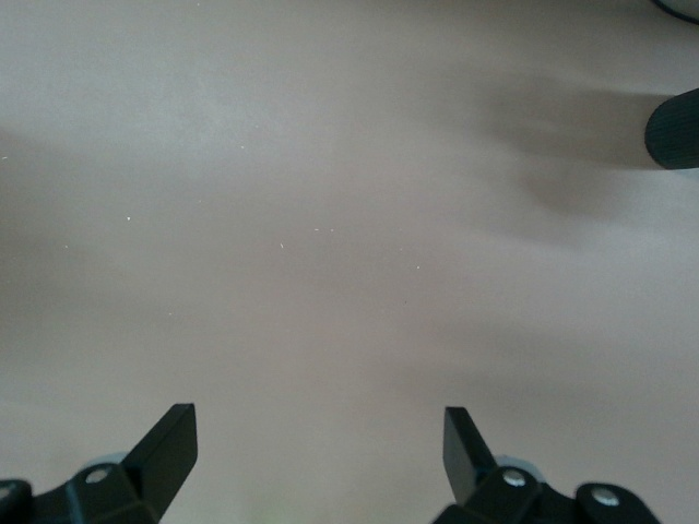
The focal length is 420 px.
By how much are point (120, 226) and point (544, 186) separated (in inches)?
23.32

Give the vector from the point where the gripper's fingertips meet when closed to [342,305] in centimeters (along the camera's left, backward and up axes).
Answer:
(0.3, -44.1, 0.1)

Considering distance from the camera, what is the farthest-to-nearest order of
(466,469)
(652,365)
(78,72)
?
(652,365) > (78,72) > (466,469)

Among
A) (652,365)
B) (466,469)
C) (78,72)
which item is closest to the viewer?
(466,469)

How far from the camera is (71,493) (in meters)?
0.10

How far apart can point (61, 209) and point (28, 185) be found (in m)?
0.06

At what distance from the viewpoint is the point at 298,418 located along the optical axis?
2.080 ft

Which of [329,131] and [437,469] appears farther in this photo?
[437,469]

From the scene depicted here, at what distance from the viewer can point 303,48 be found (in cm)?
55.3

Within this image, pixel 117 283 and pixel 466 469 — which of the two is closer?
pixel 466 469

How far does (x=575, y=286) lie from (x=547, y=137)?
0.21m

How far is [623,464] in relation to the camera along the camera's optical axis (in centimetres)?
63.2

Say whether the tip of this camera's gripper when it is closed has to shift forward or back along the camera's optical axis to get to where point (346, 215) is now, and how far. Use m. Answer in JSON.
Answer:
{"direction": "forward", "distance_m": 0.422}

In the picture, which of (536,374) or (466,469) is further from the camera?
(536,374)

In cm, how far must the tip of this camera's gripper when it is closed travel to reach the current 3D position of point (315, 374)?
47.2

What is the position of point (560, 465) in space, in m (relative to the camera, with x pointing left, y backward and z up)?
(-0.316, -0.635, -0.306)

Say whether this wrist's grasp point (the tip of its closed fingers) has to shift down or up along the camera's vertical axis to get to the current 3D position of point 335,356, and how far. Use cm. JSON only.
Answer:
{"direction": "down", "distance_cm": 7.6}

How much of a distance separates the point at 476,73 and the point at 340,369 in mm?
449

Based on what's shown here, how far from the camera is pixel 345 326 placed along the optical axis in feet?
2.00

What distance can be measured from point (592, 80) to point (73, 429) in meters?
0.90

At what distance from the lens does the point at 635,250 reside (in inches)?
22.92

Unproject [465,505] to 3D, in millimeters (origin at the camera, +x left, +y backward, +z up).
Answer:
(-25, -94, -54)

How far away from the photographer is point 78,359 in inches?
24.72

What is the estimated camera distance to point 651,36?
54.0 cm

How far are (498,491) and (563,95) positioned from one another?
1.917 feet

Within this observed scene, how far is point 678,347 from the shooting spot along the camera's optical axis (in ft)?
1.97

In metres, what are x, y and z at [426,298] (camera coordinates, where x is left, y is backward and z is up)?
(-0.105, -0.600, -0.049)
